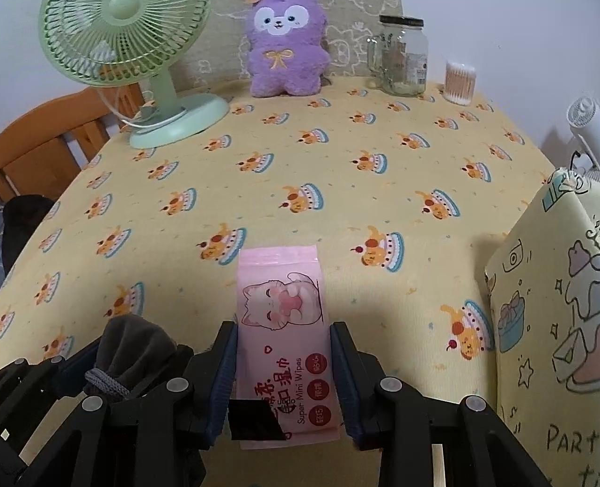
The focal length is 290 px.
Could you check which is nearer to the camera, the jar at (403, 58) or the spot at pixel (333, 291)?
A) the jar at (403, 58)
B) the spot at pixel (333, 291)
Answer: B
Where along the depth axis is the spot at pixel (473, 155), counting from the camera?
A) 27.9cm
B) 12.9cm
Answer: A
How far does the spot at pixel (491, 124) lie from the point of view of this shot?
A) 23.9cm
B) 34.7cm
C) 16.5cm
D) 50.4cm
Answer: B
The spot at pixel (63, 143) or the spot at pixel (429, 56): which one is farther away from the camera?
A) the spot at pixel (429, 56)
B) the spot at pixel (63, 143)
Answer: B
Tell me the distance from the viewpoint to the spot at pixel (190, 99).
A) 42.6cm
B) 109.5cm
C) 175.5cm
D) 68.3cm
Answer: A
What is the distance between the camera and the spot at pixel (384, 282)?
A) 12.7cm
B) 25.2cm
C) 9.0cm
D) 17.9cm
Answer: D
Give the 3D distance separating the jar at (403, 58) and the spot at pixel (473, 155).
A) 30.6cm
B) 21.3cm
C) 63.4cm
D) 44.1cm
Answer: B
